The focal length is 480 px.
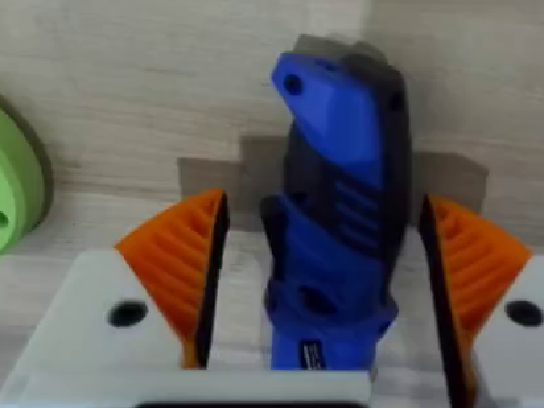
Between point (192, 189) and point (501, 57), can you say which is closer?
point (501, 57)

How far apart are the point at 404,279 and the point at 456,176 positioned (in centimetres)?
5.9

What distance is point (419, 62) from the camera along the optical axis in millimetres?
178

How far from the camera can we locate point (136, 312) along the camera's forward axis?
16.0cm

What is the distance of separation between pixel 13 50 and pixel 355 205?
0.489 feet

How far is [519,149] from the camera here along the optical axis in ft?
0.619

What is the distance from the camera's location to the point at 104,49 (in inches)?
7.69

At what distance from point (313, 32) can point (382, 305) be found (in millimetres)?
115

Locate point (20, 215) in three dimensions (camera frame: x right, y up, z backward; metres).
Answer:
(-0.107, -0.005, -0.219)

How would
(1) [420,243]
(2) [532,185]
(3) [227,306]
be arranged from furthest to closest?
(3) [227,306], (1) [420,243], (2) [532,185]

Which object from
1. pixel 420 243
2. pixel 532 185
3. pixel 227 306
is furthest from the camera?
pixel 227 306

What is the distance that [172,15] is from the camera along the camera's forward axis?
7.27 inches

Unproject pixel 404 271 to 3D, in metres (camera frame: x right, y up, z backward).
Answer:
(0.064, -0.032, -0.228)

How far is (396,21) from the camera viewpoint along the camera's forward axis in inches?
6.77

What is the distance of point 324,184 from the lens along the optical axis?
0.602 ft

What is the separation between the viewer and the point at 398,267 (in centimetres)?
22.8

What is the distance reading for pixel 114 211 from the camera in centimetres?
23.5

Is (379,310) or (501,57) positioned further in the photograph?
(379,310)

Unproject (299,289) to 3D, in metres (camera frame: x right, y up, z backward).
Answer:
(0.011, -0.035, -0.198)

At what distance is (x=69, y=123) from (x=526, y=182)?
0.644 feet

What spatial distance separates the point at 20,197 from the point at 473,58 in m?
0.193

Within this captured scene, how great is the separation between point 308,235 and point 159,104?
8.2 cm

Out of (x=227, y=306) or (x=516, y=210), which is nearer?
(x=516, y=210)
